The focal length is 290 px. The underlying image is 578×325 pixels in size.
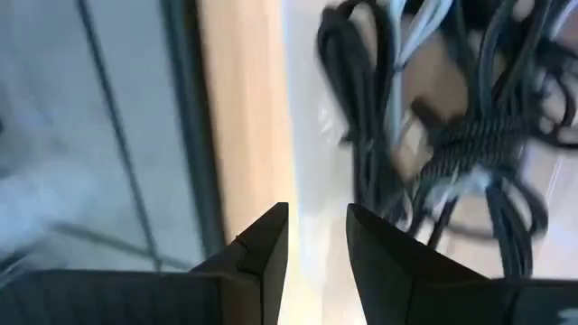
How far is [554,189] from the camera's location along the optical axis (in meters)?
0.157

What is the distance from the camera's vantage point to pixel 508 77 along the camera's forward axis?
0.383ft

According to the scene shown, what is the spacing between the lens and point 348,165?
0.661 ft

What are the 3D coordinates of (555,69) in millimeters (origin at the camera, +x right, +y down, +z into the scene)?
(109, -40, 119)

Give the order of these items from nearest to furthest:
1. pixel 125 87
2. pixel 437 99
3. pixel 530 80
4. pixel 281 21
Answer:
pixel 530 80 < pixel 437 99 < pixel 281 21 < pixel 125 87

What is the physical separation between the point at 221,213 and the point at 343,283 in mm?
122

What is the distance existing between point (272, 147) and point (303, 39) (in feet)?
0.259

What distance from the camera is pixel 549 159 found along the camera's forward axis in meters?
0.151

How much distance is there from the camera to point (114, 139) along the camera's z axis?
4.771 feet

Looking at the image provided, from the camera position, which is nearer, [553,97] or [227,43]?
[553,97]

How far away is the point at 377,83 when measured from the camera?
0.144 metres

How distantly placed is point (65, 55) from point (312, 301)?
5.544 ft

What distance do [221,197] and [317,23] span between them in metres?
0.158

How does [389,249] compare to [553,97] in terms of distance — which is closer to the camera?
[389,249]

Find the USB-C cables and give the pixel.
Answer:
(470, 135)

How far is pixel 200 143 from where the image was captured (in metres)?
0.238

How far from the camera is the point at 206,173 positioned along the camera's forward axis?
249mm

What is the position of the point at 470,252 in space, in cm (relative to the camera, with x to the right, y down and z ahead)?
(11.6, 5.6, 18.7)
